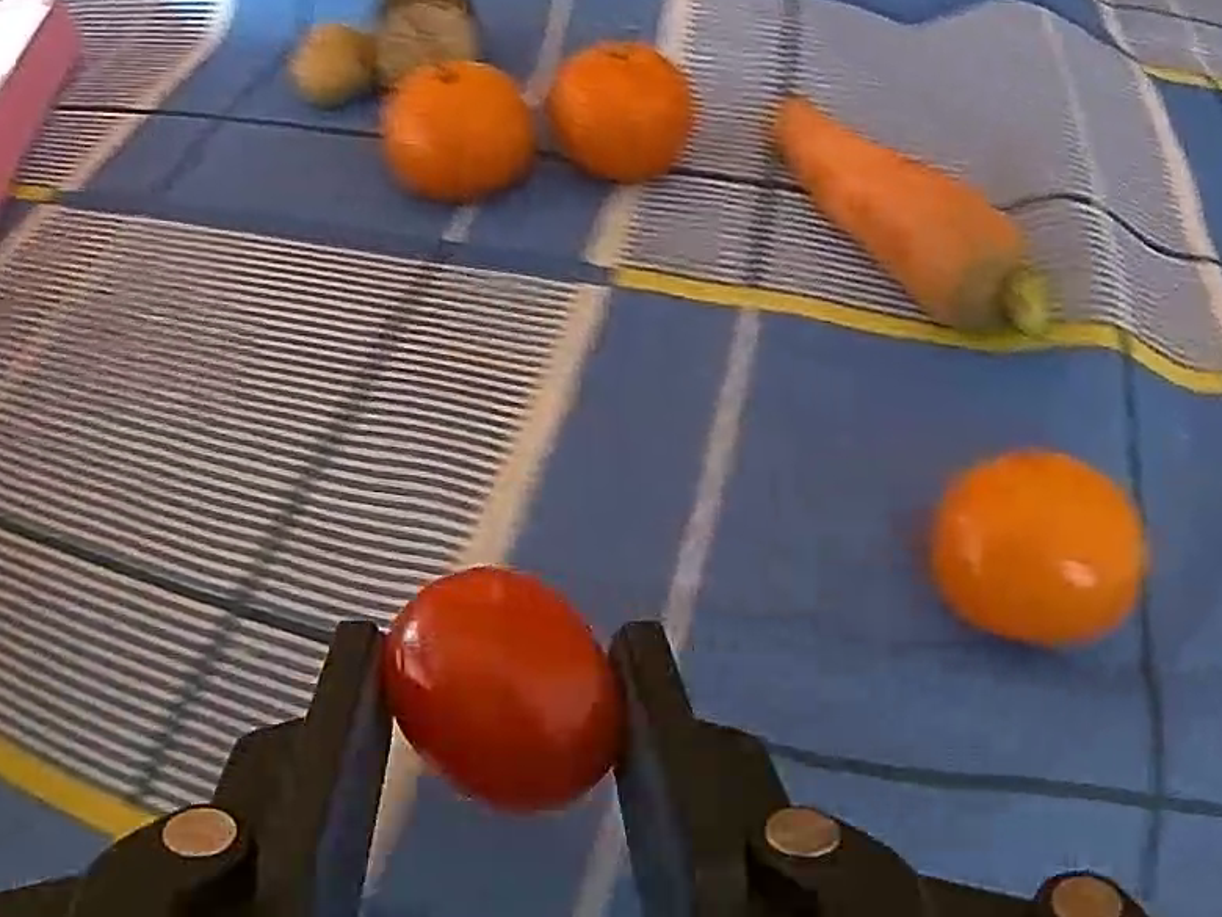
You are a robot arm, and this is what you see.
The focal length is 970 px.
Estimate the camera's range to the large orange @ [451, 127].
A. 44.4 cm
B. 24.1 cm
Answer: B.
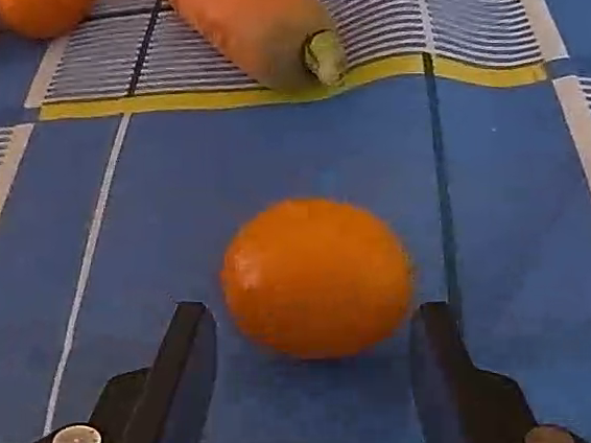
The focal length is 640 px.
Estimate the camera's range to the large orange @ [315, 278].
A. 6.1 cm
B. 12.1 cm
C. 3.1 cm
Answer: B.
